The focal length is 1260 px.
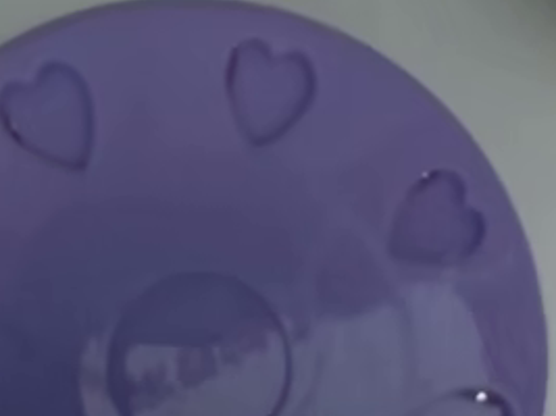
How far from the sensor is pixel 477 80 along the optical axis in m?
0.189

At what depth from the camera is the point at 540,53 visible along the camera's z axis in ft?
0.625

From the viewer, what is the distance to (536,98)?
190mm

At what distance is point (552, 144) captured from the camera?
190 millimetres

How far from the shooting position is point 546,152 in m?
0.190

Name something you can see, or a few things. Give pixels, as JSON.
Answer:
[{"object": "lid", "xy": [190, 385]}]

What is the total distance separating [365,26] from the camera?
0.613ft

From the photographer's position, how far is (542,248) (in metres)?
0.190
